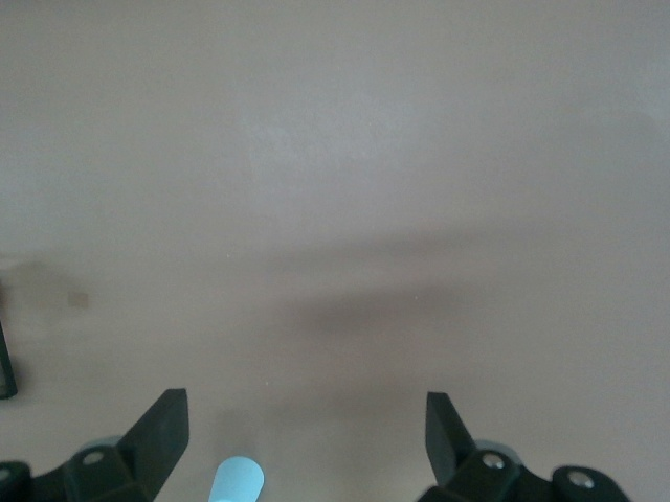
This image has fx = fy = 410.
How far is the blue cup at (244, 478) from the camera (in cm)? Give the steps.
Physical size: about 7.5 cm
Edge pixels: (214, 478), (264, 478)
Apparent size = 264 - 214 = 50 px
Depth = focal length * physical size / apparent size = 410 * 7.5 / 50 = 61.5 cm
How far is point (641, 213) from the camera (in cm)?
55.4
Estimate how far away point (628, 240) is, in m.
0.560
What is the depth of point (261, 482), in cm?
61.9
